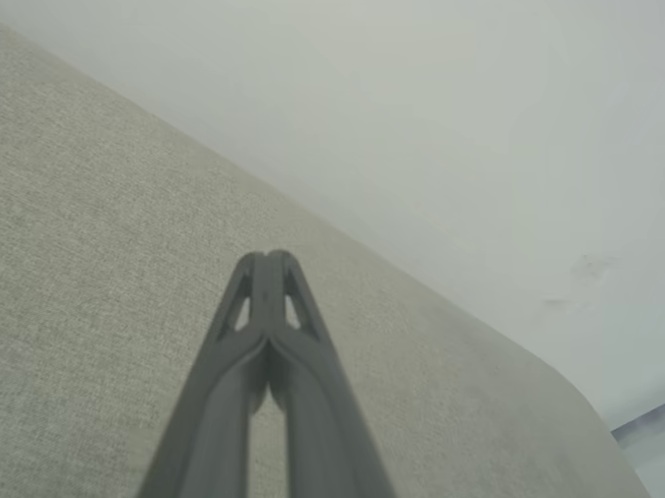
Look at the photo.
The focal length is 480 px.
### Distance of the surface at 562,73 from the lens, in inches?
It's about 24.3 inches away.

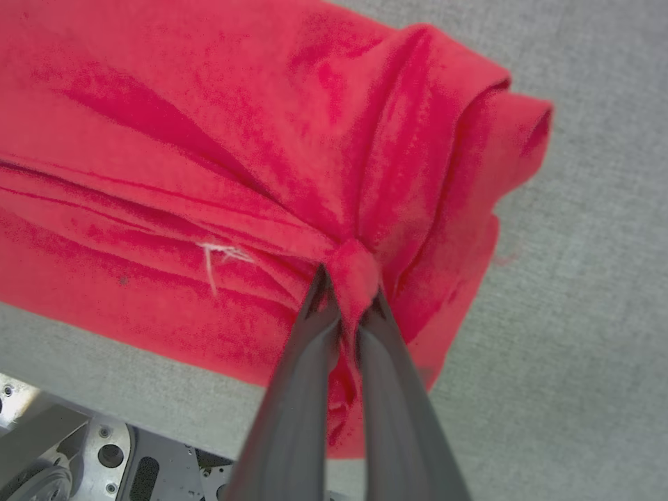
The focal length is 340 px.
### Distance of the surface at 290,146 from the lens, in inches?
It's about 3.9 inches away.

